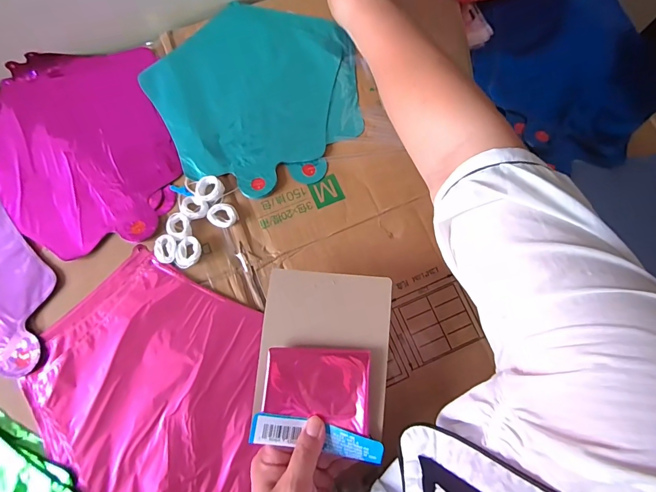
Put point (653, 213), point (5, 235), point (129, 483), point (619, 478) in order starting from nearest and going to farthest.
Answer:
point (619, 478) → point (129, 483) → point (5, 235) → point (653, 213)

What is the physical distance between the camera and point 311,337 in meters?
0.333

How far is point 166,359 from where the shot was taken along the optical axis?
0.367 m

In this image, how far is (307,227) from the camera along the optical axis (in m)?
0.404

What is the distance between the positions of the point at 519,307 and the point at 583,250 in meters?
0.049

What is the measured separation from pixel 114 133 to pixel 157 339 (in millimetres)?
246

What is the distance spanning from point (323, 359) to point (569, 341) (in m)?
0.188

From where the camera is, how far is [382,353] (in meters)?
0.326

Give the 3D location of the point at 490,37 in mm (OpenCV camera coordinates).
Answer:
(204, -262, 466)

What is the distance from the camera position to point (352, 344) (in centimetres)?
32.8

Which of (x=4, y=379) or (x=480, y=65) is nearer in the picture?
(x=4, y=379)

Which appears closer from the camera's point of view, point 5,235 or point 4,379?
point 4,379

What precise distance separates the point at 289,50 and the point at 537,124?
31.1 cm

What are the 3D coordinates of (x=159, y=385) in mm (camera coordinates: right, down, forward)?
(-167, 138, 363)

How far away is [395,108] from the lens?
0.344m

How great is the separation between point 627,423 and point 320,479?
0.836 feet

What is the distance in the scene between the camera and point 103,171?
0.420 meters

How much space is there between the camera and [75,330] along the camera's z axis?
0.375 m

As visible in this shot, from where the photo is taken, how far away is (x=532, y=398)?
8.02 inches

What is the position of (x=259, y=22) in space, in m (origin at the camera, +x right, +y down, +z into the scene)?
(-0.089, -0.286, 0.476)

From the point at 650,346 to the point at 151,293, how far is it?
396mm

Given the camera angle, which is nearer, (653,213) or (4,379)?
(4,379)

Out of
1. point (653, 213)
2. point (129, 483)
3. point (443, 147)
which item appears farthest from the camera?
point (653, 213)
